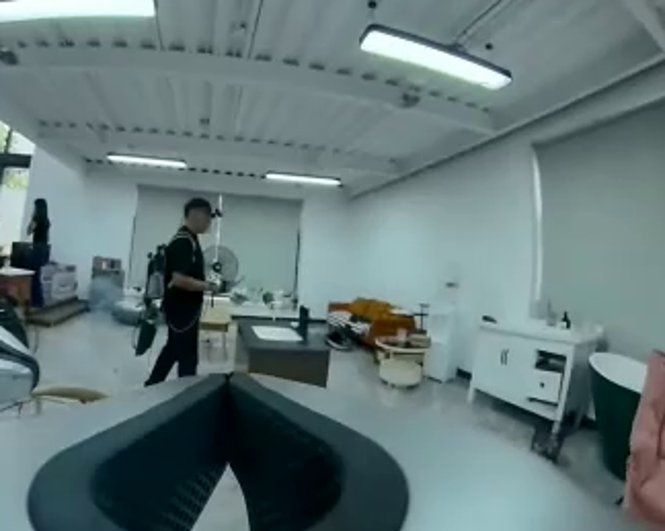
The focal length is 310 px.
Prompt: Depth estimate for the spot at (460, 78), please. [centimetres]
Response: Approx. 243.3 centimetres

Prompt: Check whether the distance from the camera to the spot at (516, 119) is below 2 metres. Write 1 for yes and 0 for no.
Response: 0

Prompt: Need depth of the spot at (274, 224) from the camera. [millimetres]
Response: Approx. 5075 millimetres

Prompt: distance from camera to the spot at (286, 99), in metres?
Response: Approx. 2.784 metres

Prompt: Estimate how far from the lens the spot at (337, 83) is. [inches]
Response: Approx. 91.7 inches

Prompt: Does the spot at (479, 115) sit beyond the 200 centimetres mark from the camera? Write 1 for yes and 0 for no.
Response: 1

